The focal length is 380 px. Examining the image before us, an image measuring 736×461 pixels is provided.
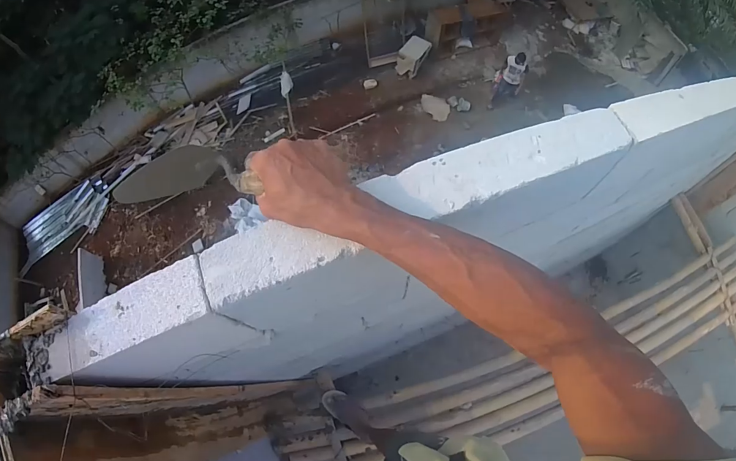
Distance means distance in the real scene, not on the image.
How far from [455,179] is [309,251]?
180 mm

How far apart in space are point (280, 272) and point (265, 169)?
108 millimetres

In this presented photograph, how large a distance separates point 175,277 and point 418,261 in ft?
0.897

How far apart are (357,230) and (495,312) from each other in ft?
0.483

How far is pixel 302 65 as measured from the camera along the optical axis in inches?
296.67

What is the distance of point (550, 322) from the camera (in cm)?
28.6

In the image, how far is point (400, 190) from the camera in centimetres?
41.6

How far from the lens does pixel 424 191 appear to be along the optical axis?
1.358 ft

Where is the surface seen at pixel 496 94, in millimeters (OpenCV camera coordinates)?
(2870, -3160, 7922)

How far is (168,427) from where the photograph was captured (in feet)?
2.312

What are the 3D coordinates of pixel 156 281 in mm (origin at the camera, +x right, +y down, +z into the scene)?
(-251, 55, 391)

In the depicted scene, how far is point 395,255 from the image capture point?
1.133 ft

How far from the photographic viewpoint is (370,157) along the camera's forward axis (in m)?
7.038

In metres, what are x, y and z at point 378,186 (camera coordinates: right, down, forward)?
(0.011, -0.048, 0.419)

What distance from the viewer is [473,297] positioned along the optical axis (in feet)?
1.061

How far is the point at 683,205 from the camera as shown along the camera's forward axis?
1.616 metres
